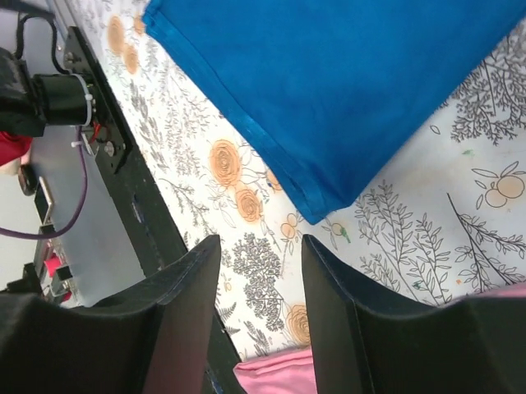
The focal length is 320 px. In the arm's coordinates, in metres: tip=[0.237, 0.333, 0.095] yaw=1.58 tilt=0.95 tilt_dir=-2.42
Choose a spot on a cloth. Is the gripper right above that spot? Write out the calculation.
Cloth: pixel (285, 373)
Where the gripper would land: (341, 213)
Offset right in the image ≈ -0.032 m
Offset up in the image ≈ -0.128 m
Image right, in the arm's axes = (cos(yaw), sin(yaw)) = (cos(1.58), sin(1.58)) = (-0.009, 1.000)
Image up, in the arm's axes = (-sin(yaw), cos(yaw)) = (-1.000, -0.009)
Move = offset right × image right + offset up × image up = -0.032 × (-0.009, 1.000) + (-0.128) × (-1.000, -0.009) = (0.128, -0.031) m
New position = tip + move = (0.237, 0.333) + (0.128, -0.031) = (0.365, 0.302) m
Distance to move = √(0.128² + (-0.031)²) = 0.132 m
Lined up (within 0.02 m)? 0.132 ≥ 0.02, so no
